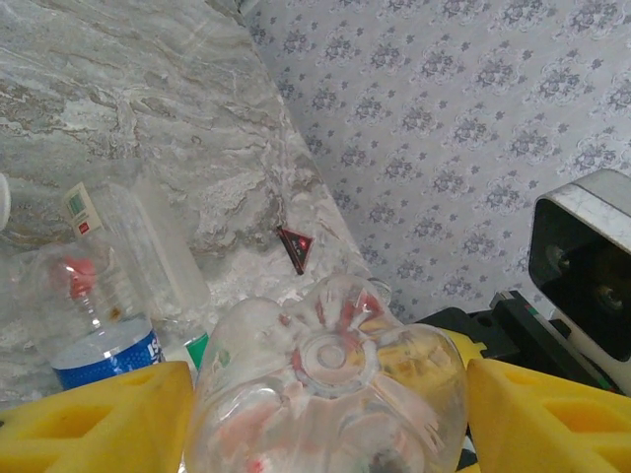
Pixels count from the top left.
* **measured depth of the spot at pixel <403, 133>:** 648 mm
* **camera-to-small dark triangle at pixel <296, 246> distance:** 509 mm
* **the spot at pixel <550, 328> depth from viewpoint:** 151 mm
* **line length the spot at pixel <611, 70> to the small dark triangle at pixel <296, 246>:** 475 mm
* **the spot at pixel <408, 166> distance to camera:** 659 mm
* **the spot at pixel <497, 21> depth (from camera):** 545 mm
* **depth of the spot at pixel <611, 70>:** 502 mm
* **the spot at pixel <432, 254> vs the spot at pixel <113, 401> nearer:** the spot at pixel <113, 401>
